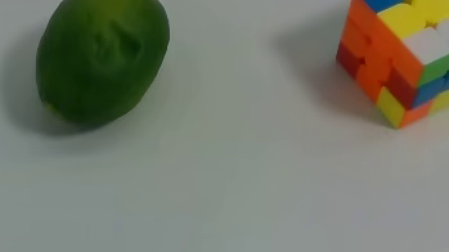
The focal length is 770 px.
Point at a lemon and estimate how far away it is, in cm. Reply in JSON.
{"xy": [102, 52], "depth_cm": 31.8}
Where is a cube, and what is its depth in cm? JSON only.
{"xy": [422, 40], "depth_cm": 30.8}
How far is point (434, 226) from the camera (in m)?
0.31
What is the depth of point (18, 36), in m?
0.39
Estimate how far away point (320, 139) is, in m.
0.34
